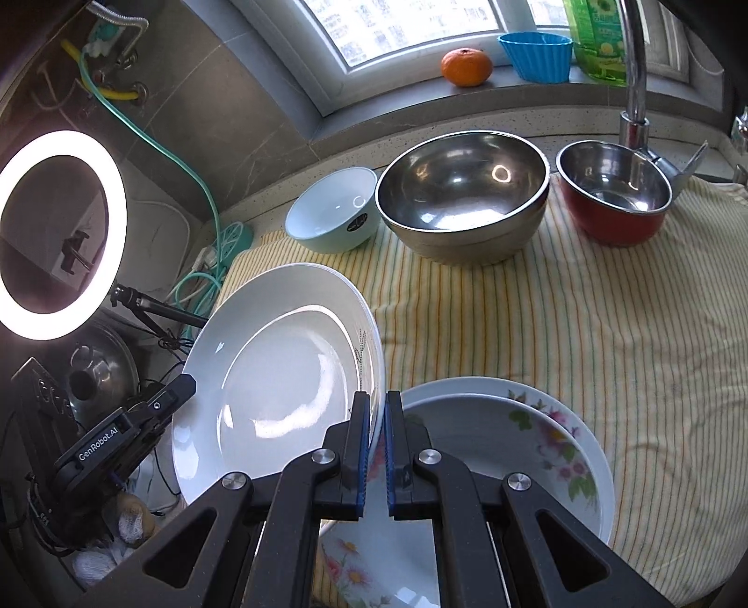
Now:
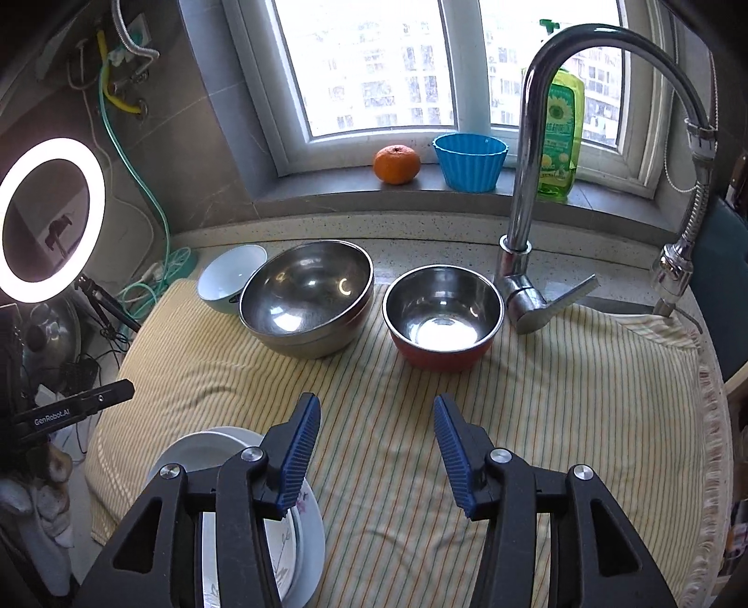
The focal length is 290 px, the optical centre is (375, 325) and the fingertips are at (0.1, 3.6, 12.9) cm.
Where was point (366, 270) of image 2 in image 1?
[523, 150]
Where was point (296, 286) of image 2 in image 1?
[438, 187]
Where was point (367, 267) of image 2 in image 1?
[523, 147]
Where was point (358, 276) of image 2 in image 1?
[514, 159]
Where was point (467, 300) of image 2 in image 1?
[624, 175]
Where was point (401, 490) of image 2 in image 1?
[647, 386]
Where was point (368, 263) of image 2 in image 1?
[522, 142]
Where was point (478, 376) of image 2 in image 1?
[656, 246]
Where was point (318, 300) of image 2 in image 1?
[479, 193]
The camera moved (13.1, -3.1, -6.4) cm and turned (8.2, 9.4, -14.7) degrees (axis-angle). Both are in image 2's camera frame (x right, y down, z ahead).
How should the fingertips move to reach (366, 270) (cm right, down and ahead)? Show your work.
In image 1: (523, 150)
Lens distortion: too large to triangulate
Depth ≈ 28.9 cm
Right of the camera = (x - centre x) × depth / focal length = (366 - 375) × 28.9 / 290 = -0.9 cm
Down from the camera = (y - centre y) × depth / focal length = (270 - 325) × 28.9 / 290 = -5.5 cm
Offset = (right, down, depth) - fingertips = (-0.9, -5.5, 28.9) - (0.1, 3.6, 12.9) = (-1.0, -9.1, 16.0) cm
Between the fingers? no
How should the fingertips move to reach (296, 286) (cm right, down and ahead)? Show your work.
In image 1: (438, 187)
Lens distortion: too large to triangulate
Depth ≈ 33.2 cm
Right of the camera ≈ -9.4 cm
Down from the camera ≈ -4.6 cm
Offset = (right, down, depth) - fingertips = (-9.4, -4.6, 33.2) - (0.1, 3.6, 12.9) = (-9.5, -8.2, 20.3) cm
Between the fingers? no
